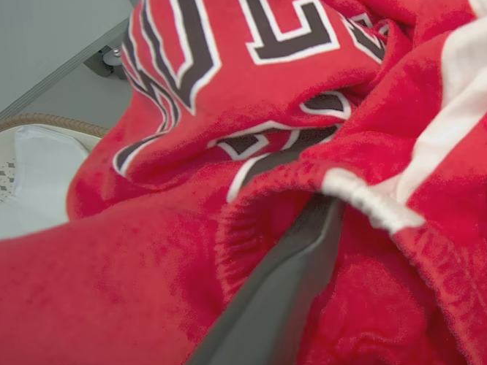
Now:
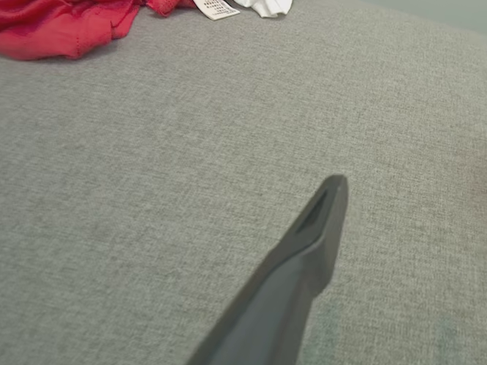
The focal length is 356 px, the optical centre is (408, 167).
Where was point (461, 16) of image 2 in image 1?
out of view
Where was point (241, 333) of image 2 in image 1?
on the gripper
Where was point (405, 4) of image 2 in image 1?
out of view
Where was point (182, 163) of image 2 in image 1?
out of view
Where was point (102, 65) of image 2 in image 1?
out of view
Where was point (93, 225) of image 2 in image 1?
out of view
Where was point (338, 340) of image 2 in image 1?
out of view
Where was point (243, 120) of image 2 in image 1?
out of view
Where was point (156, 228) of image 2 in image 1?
out of view
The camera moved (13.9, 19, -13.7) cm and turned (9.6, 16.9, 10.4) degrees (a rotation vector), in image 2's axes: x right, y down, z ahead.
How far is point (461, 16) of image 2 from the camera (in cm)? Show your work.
In image 1: out of view, so can't triangulate
Depth ≈ 66.0 cm
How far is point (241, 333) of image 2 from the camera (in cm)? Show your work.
In image 1: it moves with the camera, so can't triangulate
Depth ≈ 6.0 cm
